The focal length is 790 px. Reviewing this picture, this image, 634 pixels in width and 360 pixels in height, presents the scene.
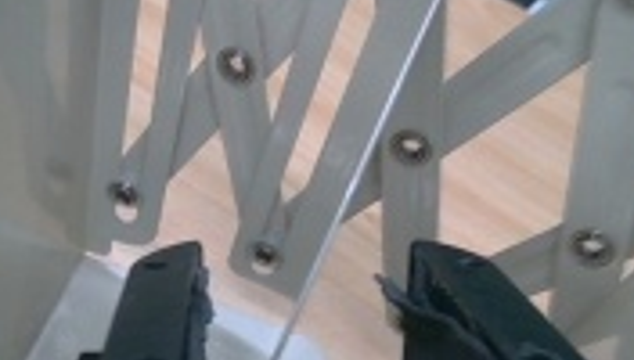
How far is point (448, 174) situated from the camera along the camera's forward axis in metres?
0.32

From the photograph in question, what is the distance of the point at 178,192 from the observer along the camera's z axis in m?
0.28

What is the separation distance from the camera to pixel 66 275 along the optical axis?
23.0 centimetres

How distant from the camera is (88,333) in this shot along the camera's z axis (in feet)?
0.75

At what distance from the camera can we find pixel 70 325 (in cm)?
22.9

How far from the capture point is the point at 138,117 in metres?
0.30

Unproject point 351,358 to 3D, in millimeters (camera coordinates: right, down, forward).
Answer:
(11, 58, 251)

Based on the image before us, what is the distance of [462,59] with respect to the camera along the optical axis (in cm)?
37.7

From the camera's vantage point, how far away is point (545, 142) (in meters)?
0.35

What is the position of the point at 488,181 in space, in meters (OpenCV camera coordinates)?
(0.068, 0.001, 0.325)

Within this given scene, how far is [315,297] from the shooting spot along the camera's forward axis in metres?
0.26

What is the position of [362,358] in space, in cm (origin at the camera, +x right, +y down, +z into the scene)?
(1.4, 5.8, 25.2)
